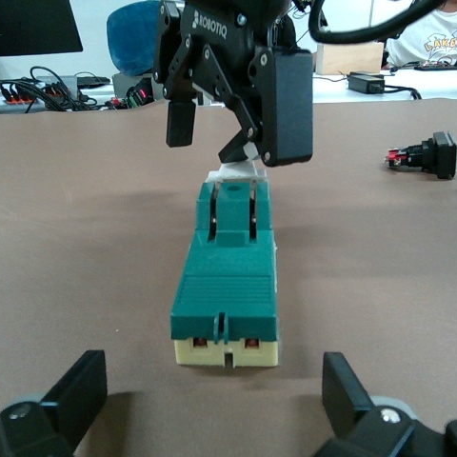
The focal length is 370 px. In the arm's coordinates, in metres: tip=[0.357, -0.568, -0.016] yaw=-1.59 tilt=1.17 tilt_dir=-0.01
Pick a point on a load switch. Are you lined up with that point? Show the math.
Load switch: pixel (224, 286)
Going straight down, the gripper lands at: (214, 372)
Offset right in the image: about 0.006 m
Offset up in the image: about 0.015 m
Image right, in the arm's axes = (cos(yaw), sin(yaw)) = (cos(-1.59), sin(-1.59)) = (-0.019, -1.000)
Image up, in the arm's axes = (-sin(yaw), cos(yaw)) = (1.000, -0.019)
Move = offset right * image right + offset up * image up = 0.006 * (-0.019, -1.000) + 0.015 * (1.000, -0.019) = (0.015, -0.006) m
New position = tip + move = (0.357, -0.568) + (0.015, -0.006) = (0.372, -0.574) m
Distance to move = sqrt(0.015^2 + (-0.006)^2) = 0.016 m
Lined up (within 0.02 m)? 0.016 < 0.02, so yes
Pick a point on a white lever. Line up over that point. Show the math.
White lever: pixel (236, 172)
Going straight down, the gripper lands at: (214, 372)
Offset right in the image: about 0.013 m
Offset up in the image: about 0.111 m
Image right, in the arm's axes = (cos(yaw), sin(yaw)) = (cos(-1.59), sin(-1.59)) = (-0.019, -1.000)
Image up, in the arm's axes = (-sin(yaw), cos(yaw)) = (1.000, -0.019)
Move = offset right * image right + offset up * image up = 0.013 * (-0.019, -1.000) + 0.111 * (1.000, -0.019) = (0.111, -0.015) m
New position = tip + move = (0.357, -0.568) + (0.111, -0.015) = (0.468, -0.583) m
Distance to move = sqrt(0.111^2 + (-0.015)^2) = 0.112 m
Already lined up (within 0.02 m)? 0.112 >= 0.02, so no
